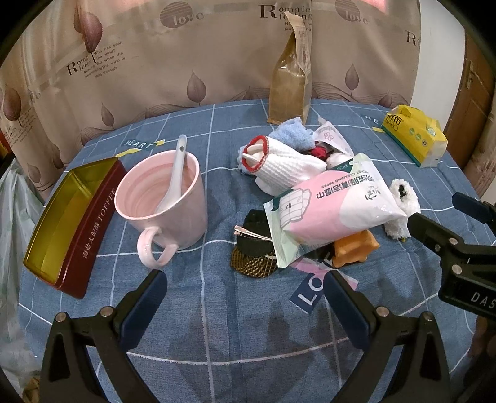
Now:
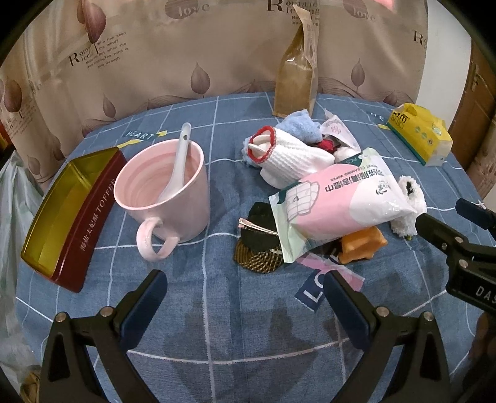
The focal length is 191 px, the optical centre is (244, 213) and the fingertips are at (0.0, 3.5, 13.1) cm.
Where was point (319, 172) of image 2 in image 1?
[311, 179]
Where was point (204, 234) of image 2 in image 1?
[201, 242]
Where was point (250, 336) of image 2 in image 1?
[247, 338]
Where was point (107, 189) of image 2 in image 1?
[108, 198]
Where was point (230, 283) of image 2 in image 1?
[226, 287]
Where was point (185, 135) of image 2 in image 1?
[182, 146]
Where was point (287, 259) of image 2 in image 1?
[281, 264]
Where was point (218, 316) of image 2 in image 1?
[215, 319]
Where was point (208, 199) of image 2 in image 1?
[205, 208]
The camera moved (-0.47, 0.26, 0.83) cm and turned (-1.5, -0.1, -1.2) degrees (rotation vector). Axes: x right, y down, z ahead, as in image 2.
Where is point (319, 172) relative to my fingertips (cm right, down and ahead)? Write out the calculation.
Match in image 1: (311, 179)
Lens distortion: small
Without the rotation = (311, 179) rotated by (1.5, 0.1, 1.2) degrees = (312, 175)
Parallax in x = 312 − 319 = -7 px, too small to triangulate
Depth ≈ 17.8 cm
Right of the camera ≈ 7.5 cm
Down from the camera ≈ -4.1 cm
Offset = (right, down, depth) − fingertips = (7.5, -4.1, 17.8) − (0.0, 3.5, 13.1) = (7.5, -7.6, 4.7) cm
Between the fingers? no
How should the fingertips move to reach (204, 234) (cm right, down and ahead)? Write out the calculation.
Match in image 1: (201, 242)
Lens distortion: small
Without the rotation = (201, 242) rotated by (1.5, 0.1, 1.2) degrees = (201, 236)
Parallax in x = 201 − 204 = -3 px, too small to triangulate
Depth ≈ 20.4 cm
Right of the camera = (x − centre x) × depth / focal length = (204 − 244) × 20.4 / 191 = -4.3 cm
Down from the camera = (y − centre y) × depth / focal length = (234 − 213) × 20.4 / 191 = 2.2 cm
Offset = (right, down, depth) − fingertips = (-4.3, 2.2, 20.4) − (0.0, 3.5, 13.1) = (-4.3, -1.3, 7.3) cm
Between the fingers? no
